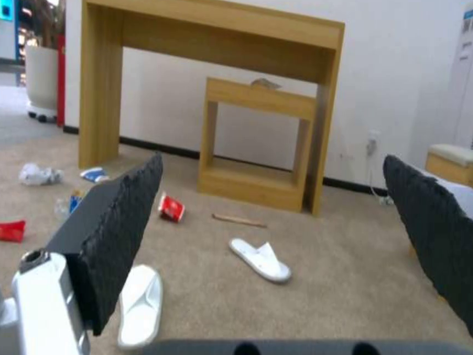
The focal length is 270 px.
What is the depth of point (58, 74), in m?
2.25
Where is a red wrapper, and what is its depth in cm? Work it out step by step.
Pixel: (171, 210)
Edge pixels: (160, 203), (184, 212)
Size in pixels = sqrt((184 - 160)**2 + (212 - 203)**2) = 26 px
Physical size ~ 10.5 cm
Depth = focal length * physical size / size in pixels = 270 * 10.5 / 26 = 109.0 cm
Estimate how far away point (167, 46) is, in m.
1.73
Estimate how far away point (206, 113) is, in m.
1.42
